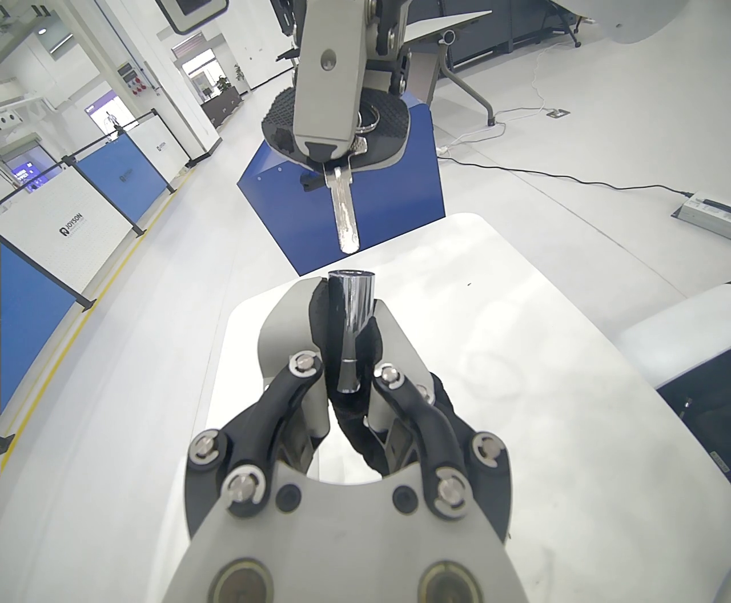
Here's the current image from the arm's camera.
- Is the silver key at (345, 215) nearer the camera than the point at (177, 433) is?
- Yes
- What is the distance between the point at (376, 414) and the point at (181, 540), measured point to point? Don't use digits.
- Sixteen inches
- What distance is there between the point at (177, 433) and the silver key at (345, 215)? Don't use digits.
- Sixty-one inches
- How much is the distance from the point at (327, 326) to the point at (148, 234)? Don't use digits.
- One hundred seventy-six inches
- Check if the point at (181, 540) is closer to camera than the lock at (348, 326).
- No
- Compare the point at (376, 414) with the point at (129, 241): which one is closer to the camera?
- The point at (376, 414)
